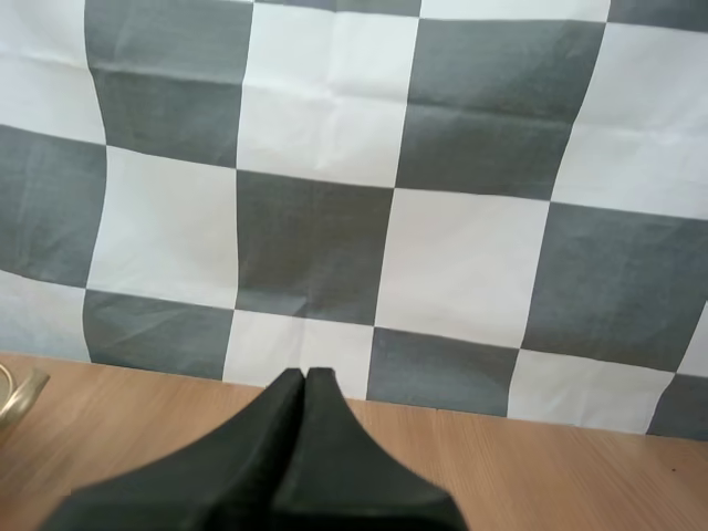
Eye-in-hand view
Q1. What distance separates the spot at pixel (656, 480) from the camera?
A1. 0.400 m.

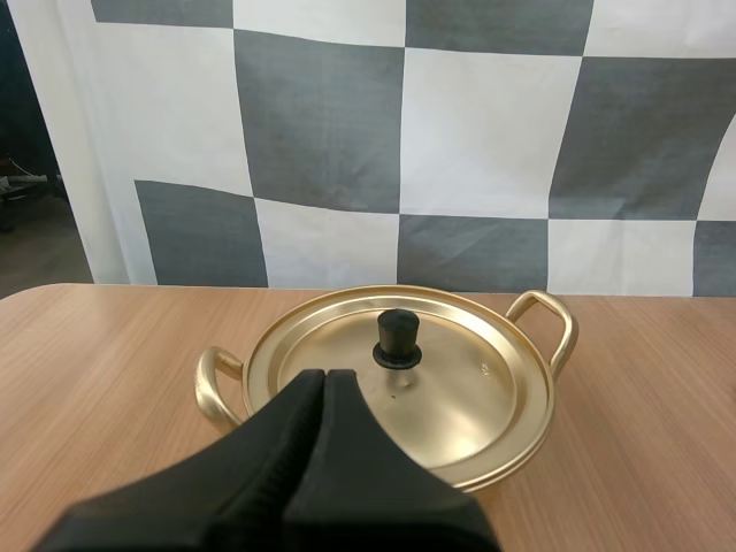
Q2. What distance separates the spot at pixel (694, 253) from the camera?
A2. 0.469 m.

